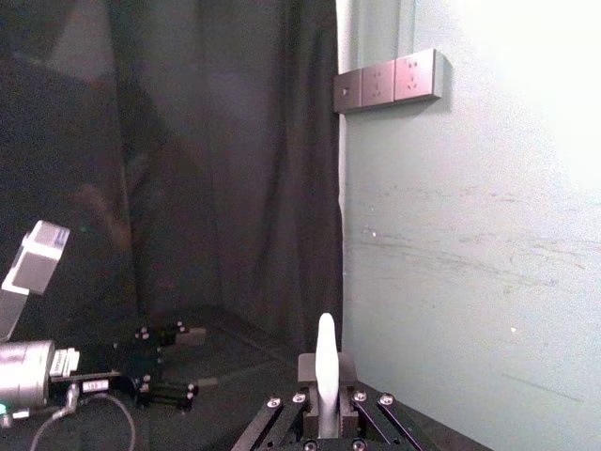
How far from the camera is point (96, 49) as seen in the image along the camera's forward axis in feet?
2.363

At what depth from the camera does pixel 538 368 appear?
652 mm

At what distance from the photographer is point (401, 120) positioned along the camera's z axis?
2.693ft

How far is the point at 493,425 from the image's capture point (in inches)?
28.17

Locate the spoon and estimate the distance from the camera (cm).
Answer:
(325, 355), 14.5 cm

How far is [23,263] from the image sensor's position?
27.8 cm

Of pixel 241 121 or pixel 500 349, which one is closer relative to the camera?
pixel 500 349

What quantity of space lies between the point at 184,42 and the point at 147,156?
0.257m

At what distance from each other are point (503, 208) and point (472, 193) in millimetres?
64

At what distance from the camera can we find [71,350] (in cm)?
36.6

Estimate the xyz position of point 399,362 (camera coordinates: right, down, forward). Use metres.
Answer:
(0.234, 0.320, 0.867)

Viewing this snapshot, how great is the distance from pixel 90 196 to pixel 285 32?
572mm

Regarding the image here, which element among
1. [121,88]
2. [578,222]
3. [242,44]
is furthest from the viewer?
[242,44]

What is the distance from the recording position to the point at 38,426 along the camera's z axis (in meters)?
0.460

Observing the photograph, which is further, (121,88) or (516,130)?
(121,88)

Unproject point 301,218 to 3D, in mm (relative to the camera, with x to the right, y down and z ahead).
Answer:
(5, -20, 935)

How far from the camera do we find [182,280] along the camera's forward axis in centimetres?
88.0

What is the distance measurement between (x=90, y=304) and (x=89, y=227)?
166 millimetres
